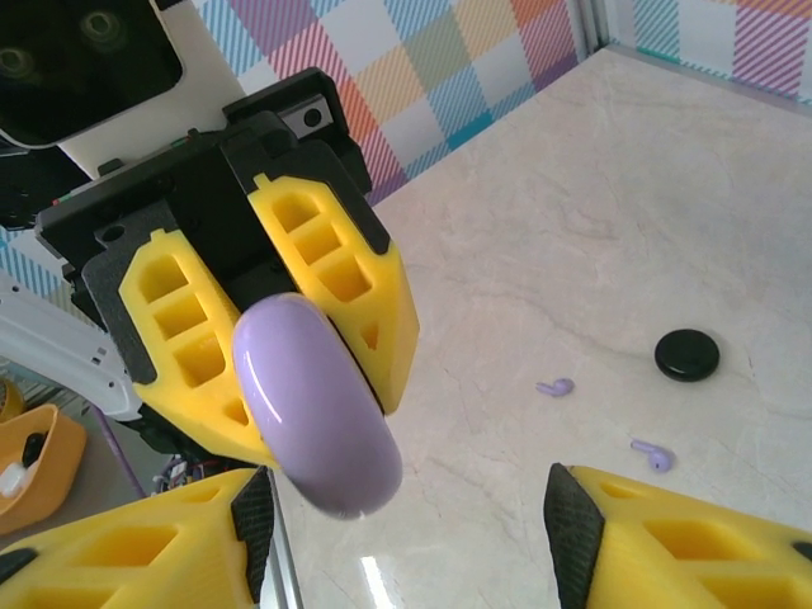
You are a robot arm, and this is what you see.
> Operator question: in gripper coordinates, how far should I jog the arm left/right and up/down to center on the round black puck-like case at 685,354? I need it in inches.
right by 9.5 inches, down by 5.9 inches
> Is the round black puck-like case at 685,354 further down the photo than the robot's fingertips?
no
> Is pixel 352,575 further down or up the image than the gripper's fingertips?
down
